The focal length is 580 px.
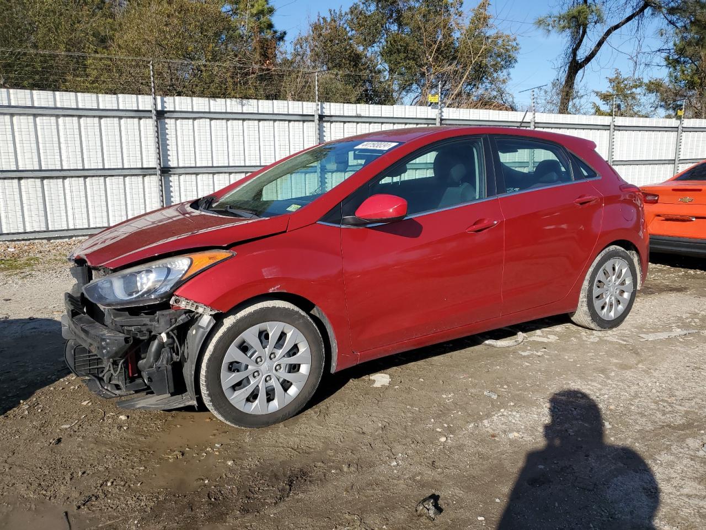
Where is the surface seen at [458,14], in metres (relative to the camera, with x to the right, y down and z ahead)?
(3.90, -9.25, 21.39)

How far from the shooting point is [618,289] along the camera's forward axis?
4953 mm

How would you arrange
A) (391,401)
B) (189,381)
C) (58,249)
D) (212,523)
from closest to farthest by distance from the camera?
1. (212,523)
2. (189,381)
3. (391,401)
4. (58,249)

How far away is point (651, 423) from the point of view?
134 inches

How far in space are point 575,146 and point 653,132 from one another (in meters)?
12.0

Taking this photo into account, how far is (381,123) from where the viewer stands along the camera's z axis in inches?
450

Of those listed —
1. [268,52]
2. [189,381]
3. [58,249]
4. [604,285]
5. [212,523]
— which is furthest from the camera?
[268,52]

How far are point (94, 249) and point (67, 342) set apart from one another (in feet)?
2.20

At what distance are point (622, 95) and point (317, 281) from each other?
92.2 ft

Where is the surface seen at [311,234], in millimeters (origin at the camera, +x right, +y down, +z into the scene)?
(-246, -181, 3420)

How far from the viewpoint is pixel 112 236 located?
11.9 ft

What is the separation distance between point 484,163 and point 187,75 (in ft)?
34.8

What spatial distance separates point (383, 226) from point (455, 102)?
18.9m

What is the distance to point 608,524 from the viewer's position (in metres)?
2.50

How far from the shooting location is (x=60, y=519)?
2.57m

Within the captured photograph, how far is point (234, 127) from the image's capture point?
1020 cm

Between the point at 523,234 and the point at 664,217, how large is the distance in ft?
12.7

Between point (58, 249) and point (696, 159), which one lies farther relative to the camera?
point (696, 159)

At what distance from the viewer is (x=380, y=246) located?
3.56 m

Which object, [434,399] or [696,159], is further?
[696,159]

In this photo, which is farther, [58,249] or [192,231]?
[58,249]

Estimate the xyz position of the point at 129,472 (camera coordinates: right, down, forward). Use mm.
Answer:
(-1133, 1052, 2945)

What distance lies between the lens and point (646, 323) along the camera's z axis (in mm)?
5289
